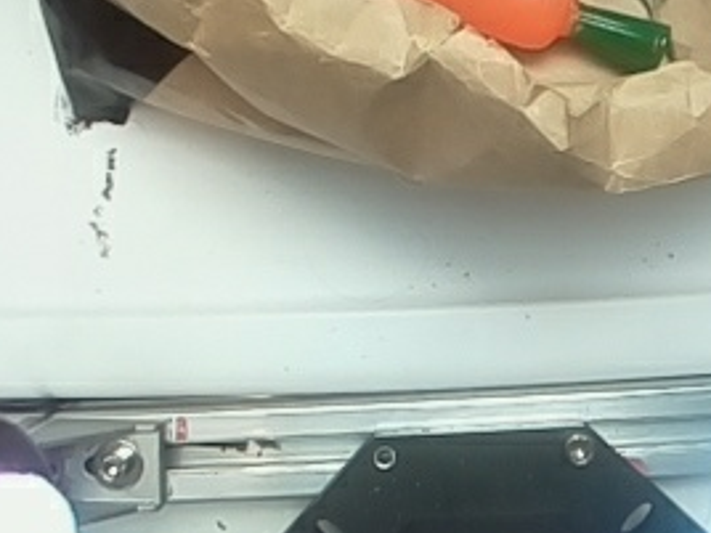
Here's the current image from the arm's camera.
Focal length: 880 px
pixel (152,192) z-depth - 11.5in
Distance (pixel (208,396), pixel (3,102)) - 4.8in
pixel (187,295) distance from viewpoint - 11.6in
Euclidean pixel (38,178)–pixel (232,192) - 2.6in
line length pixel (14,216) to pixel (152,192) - 1.9in
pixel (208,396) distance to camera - 11.8in
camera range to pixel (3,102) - 11.6in
